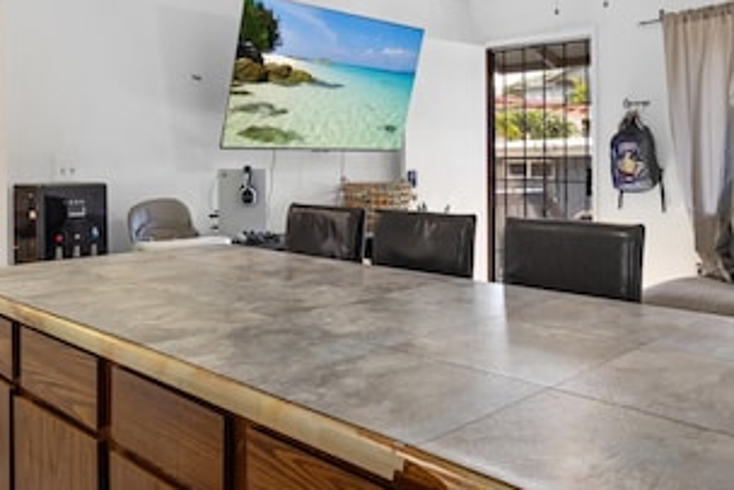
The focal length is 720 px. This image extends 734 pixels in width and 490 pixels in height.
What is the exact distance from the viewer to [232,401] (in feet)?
3.60

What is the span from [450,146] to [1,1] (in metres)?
3.23

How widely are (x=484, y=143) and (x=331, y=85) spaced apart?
184 cm

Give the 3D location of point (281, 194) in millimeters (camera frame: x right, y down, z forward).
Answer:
(-539, -336, 4555)

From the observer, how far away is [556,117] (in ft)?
18.5

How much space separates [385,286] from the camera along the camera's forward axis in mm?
1878

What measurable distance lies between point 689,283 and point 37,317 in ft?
11.6

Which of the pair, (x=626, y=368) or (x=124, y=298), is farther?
(x=124, y=298)

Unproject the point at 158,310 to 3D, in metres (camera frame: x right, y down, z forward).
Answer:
(-0.45, 0.13, 1.61)

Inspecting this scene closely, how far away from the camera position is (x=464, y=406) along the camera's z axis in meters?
1.00

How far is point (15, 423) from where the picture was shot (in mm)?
1727

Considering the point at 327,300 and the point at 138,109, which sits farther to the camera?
the point at 138,109

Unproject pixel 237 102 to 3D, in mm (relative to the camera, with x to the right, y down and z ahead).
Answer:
(-711, -794, 3916)

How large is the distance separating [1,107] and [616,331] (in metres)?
2.99

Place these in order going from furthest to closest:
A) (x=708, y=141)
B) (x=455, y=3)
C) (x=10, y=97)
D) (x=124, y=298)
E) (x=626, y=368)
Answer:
(x=455, y=3), (x=708, y=141), (x=10, y=97), (x=124, y=298), (x=626, y=368)

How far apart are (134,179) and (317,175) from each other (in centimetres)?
134

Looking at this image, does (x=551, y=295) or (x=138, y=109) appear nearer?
(x=551, y=295)

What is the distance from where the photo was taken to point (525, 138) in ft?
19.2

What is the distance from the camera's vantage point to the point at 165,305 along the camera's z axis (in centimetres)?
167

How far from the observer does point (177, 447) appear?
125cm

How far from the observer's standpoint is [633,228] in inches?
72.8

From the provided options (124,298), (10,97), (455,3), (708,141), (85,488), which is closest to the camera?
(85,488)

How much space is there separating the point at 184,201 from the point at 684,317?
3.02 m
